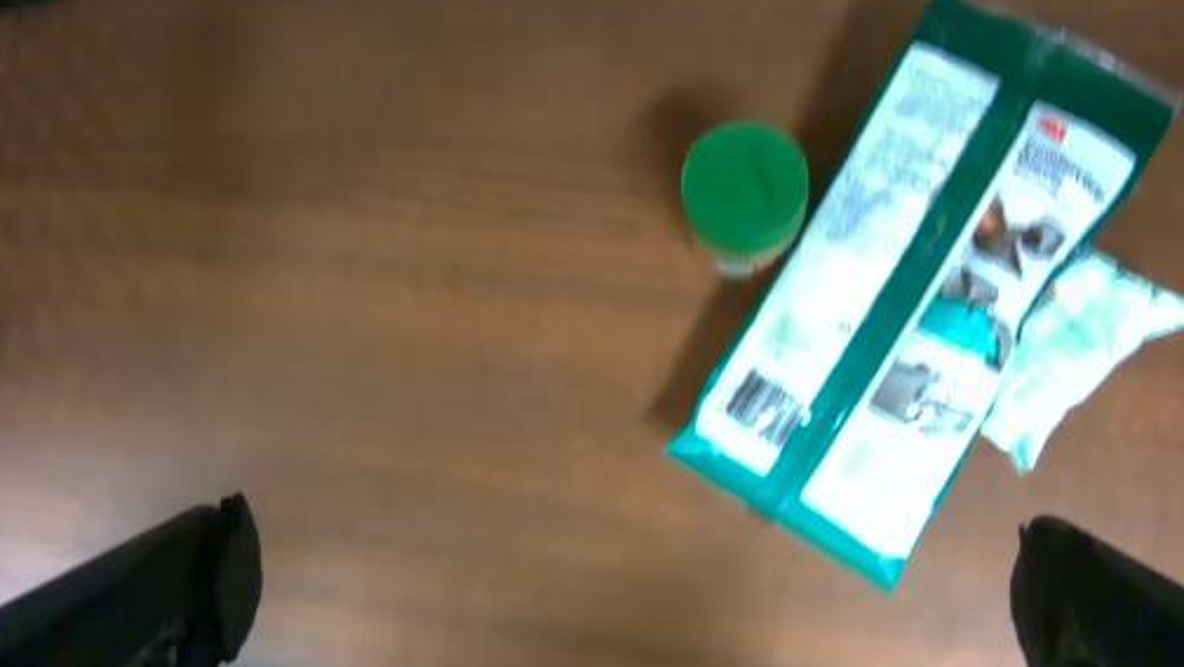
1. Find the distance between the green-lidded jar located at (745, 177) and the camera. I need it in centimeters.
39.6
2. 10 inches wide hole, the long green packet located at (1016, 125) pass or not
Yes.
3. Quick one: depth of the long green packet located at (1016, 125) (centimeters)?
39.9
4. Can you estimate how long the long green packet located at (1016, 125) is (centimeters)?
30.3
